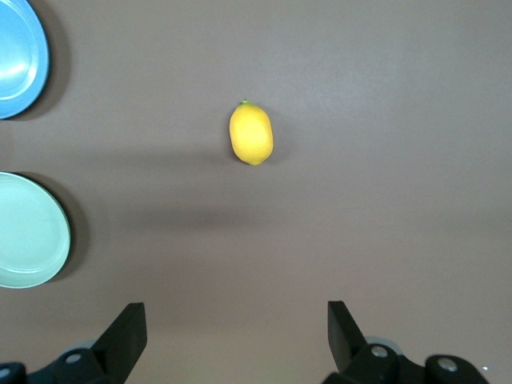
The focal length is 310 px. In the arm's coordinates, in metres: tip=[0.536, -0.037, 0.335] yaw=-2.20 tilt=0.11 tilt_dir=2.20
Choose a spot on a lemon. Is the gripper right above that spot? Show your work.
Lemon: pixel (250, 123)
Where the gripper would land: (256, 183)
Offset right in the picture ≈ -0.005 m
Offset up in the picture ≈ 0.094 m
Picture right, in the arm's axes = (cos(yaw), sin(yaw)) = (cos(-2.20), sin(-2.20)) = (-0.589, -0.808)
Picture up, in the arm's axes = (-sin(yaw), cos(yaw)) = (0.808, -0.589)
Move = offset right × picture right + offset up × picture up = -0.005 × (-0.589, -0.808) + 0.094 × (0.808, -0.589) = (0.079, -0.051) m
Target = tip + move = (0.536, -0.037) + (0.079, -0.051) = (0.615, -0.088) m
Distance to move = √(0.079² + (-0.051)²) = 0.094 m
Lined up (within 0.02 m)? 0.094 ≥ 0.02, so no
